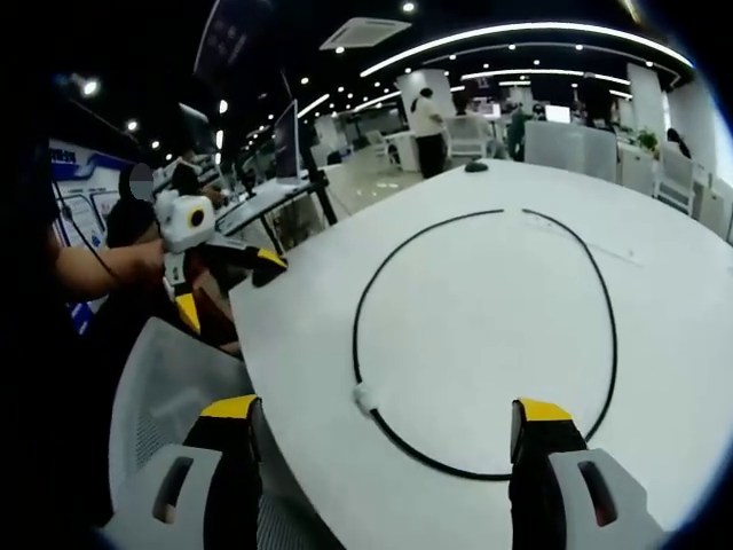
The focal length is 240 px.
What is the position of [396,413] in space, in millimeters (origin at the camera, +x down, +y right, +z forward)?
(131, 20, 223)

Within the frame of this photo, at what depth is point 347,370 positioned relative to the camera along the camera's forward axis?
11.17 inches

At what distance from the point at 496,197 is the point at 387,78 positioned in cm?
609.9

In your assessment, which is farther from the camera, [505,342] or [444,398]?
[505,342]

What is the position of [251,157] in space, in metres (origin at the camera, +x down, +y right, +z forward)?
(-2.695, -2.665, 4.122)

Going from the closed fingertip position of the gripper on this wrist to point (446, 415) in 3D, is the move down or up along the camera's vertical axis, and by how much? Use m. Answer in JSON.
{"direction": "down", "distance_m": 0.067}

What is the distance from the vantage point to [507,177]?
0.71 meters

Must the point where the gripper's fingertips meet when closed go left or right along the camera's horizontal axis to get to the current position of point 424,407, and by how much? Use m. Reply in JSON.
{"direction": "right", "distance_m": 0.044}

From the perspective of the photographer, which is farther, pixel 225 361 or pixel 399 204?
pixel 399 204

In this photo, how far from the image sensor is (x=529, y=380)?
203 millimetres

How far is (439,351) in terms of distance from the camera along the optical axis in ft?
0.89

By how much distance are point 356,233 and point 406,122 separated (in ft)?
18.98

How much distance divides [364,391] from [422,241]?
0.34 m

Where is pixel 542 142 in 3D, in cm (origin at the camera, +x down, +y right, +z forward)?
(-62.3, 72.3, 74.1)

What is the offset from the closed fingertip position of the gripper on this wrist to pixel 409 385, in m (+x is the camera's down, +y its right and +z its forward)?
(0.048, 0.031, 0.121)

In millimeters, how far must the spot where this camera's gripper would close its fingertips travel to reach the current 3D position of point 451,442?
121

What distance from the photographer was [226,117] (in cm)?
311.9

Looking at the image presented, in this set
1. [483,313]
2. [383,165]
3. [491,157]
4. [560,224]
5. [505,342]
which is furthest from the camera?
[383,165]

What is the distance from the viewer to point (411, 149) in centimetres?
353.1

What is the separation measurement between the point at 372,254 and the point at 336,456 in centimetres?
37.7

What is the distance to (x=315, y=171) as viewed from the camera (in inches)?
27.42

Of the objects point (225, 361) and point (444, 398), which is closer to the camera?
point (444, 398)

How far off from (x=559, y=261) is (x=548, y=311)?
0.13 m

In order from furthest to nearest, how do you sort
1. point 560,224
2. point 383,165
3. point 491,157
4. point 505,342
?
point 383,165
point 491,157
point 560,224
point 505,342

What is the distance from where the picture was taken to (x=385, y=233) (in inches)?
21.99

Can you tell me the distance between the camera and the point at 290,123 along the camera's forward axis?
53.1 centimetres

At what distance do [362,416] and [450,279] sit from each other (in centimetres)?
24.2
